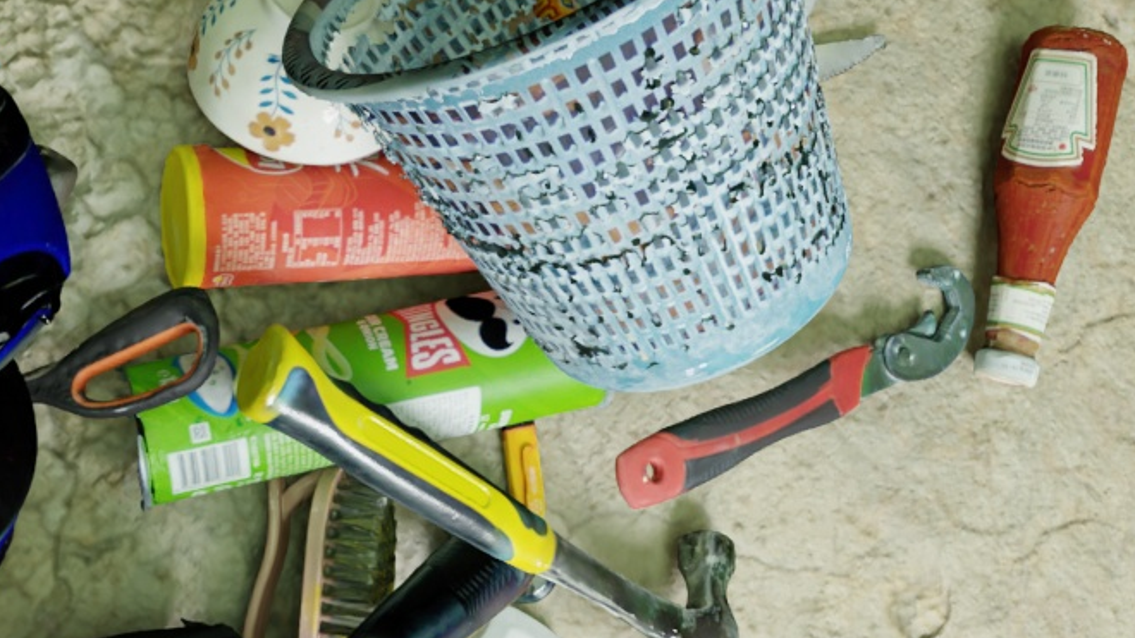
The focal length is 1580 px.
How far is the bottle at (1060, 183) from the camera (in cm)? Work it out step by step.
Opposite edges: (1083, 28), (994, 381)
Real size across the line of sight ≈ 20.9 cm
Apparent size = √((1083 - 994)² + (381 - 28)²) = 364 px
Distance = focal length × real size / apparent size = 1580 × 20.9 / 364 = 90.7 cm
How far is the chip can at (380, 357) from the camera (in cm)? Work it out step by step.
Opposite edges: (141, 498), (607, 394)
Real size across the line of sight ≈ 23.2 cm
Apparent size = √((607 - 141)² + (498 - 394)²) = 477 px
Distance = focal length × real size / apparent size = 1580 × 23.2 / 477 = 76.8 cm
